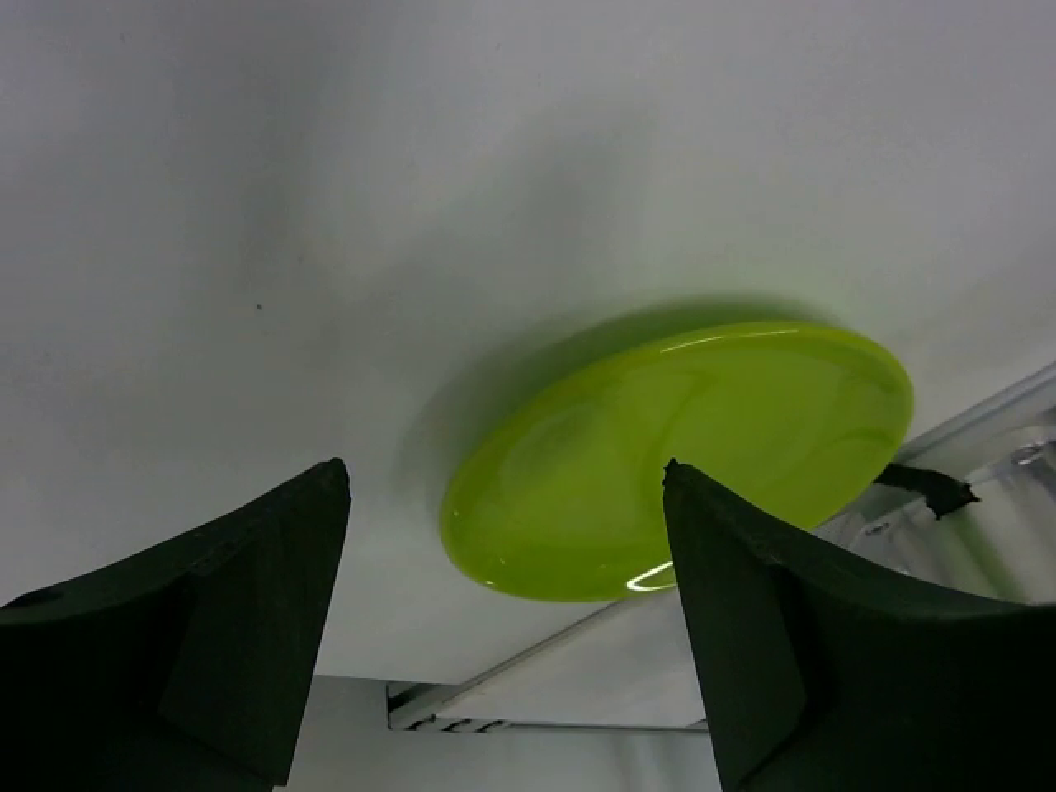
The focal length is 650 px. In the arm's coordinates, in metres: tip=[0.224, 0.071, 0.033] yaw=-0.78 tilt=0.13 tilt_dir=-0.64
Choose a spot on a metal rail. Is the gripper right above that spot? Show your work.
Metal rail: pixel (974, 421)
Spot straight below the gripper: (491, 373)
Gap right in the picture ~ 0.179 m
Gap up in the picture ~ -0.063 m
Picture right, in the arm's axes = (cos(yaw), sin(yaw)) = (cos(-0.78), sin(-0.78)) = (0.711, -0.703)
Picture up, in the arm's axes = (-sin(yaw), cos(yaw)) = (0.703, 0.711)
Move = gap right * picture right + gap up * picture up = 0.179 * (0.711, -0.703) + (-0.063) * (0.703, 0.711) = (0.083, -0.171) m
Goal = tip + move = (0.224, 0.071) + (0.083, -0.171) = (0.307, -0.100) m
Length of the move = sqrt(0.083**2 + (-0.171)**2) = 0.190 m
Lined up (within 0.02 m)? 0.190 >= 0.02, so no
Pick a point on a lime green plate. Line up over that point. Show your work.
Lime green plate: pixel (693, 446)
Spot straight below the gripper: (491, 373)
Gap right in the picture ~ 0.063 m
Gap up in the picture ~ -0.044 m
Picture right, in the arm's axes = (cos(yaw), sin(yaw)) = (cos(-0.78), sin(-0.78)) = (0.711, -0.703)
Picture up, in the arm's axes = (-sin(yaw), cos(yaw)) = (0.703, 0.711)
Move = gap right * picture right + gap up * picture up = 0.063 * (0.711, -0.703) + (-0.044) * (0.703, 0.711) = (0.014, -0.076) m
Goal = tip + move = (0.224, 0.071) + (0.014, -0.076) = (0.238, -0.005) m
Length of the move = sqrt(0.014**2 + (-0.076)**2) = 0.077 m
Already lined up (within 0.02 m)? 0.077 >= 0.02, so no
